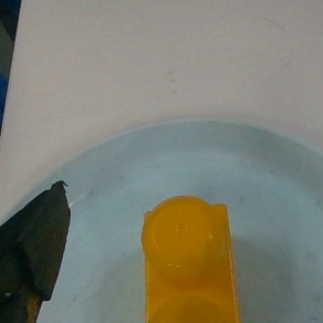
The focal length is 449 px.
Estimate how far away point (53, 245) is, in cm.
9.2
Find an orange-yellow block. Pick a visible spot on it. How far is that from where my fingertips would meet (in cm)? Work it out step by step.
Where the fingertips would meet: at (247, 206), depth ≈ 10.0 cm
Orange-yellow block: at (190, 284), depth ≈ 13.8 cm
Forward = object depth - fingertip depth = 13.8 - 10.0 = 3.8 cm
Right of the fingertips ≈ -1.4 cm
Down from the fingertips ≈ 3.3 cm
Straight-line distance = √(forward² + right² + down²) = √(3.8² + (-1.4)² + 3.3²) = 5.2 cm
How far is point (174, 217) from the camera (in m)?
0.140
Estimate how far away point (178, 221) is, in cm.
14.0
